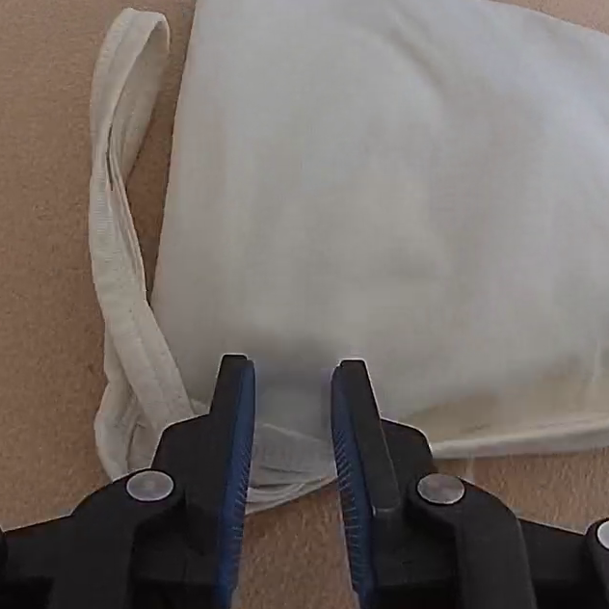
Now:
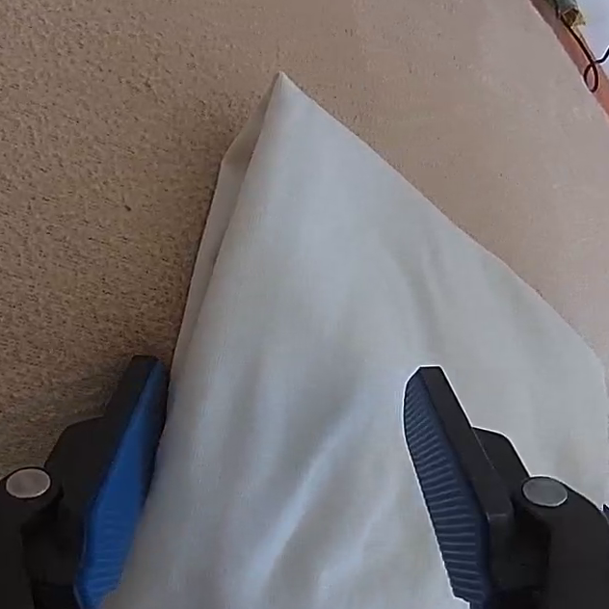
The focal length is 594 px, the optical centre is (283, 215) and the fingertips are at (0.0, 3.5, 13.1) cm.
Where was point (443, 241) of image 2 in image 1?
[417, 3]
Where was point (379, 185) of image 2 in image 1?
out of view
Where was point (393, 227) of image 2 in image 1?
[355, 9]
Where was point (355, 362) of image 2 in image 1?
[358, 122]
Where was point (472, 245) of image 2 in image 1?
out of view
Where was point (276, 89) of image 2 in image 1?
out of view
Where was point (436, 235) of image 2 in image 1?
[405, 1]
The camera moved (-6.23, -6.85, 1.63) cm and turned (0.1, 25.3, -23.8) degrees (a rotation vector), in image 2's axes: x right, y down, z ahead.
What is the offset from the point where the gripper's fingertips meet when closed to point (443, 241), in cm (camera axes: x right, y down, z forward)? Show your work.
Same point in image 1: (417, 3)
Lens distortion: large, but it mostly cancels out here
Corrected for the turn = (417, 3) rotated by (-0.1, -25.3, 23.8) degrees = (231, 27)
Shift in y = 27 - 241 = -214 px
Pixels from centre = 27 - 215 = -188 px
Depth = (focal length * move down - pixels from centre * move ahead) / shift = (594 * (-6.85) - (-188) * 1.63) / (-214) = (-4068.9 - (-306.44)) / (-214) = -3762.46 / (-214) = 17.6 cm
Right of the camera: about 4.9 cm
Down from the camera: about 0.8 cm
From the fingertips = (right, down, depth) - fingertips = (4.9, 0.8, 17.6) - (0.0, 3.5, 13.1) = (4.9, -2.7, 4.5) cm
Is that point where the fingertips would close? no
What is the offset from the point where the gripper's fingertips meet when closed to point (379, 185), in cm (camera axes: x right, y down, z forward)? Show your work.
Same point in image 1: out of view, so can't triangulate
Depth by eye: about 16.4 cm
Right of the camera = (x - centre x) * depth / focal length = (379 - 283) * 16.4 / 594 = 2.7 cm
Down from the camera = (y - centre y) * depth / focal length = (185 - 215) * 16.4 / 594 = -0.8 cm
From the fingertips = (right, down, depth) - fingertips = (2.7, -0.8, 16.4) - (0.0, 3.5, 13.1) = (2.7, -4.3, 3.3) cm
Is that point where the fingertips would close? no
